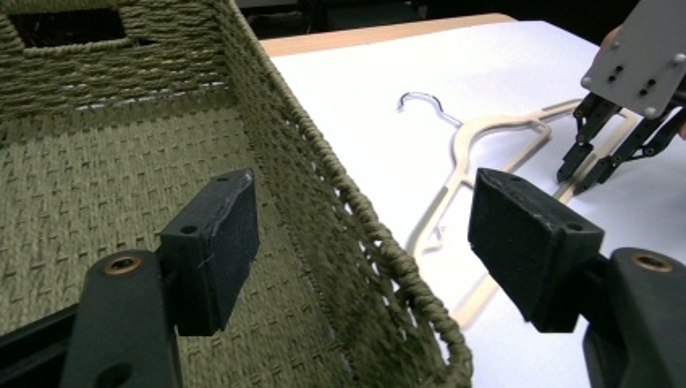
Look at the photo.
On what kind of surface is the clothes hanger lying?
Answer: A flat white surface
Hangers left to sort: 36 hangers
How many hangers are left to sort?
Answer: 36 hangers
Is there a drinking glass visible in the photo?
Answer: No, there is no drinking glass visible.
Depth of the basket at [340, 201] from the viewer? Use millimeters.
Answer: 163
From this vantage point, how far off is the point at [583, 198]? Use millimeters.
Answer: 339
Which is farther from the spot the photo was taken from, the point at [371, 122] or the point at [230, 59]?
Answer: point at [371, 122]
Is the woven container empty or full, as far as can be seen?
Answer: It appears empty
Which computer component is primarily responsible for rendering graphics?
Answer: The graphics processing unit (GPU)
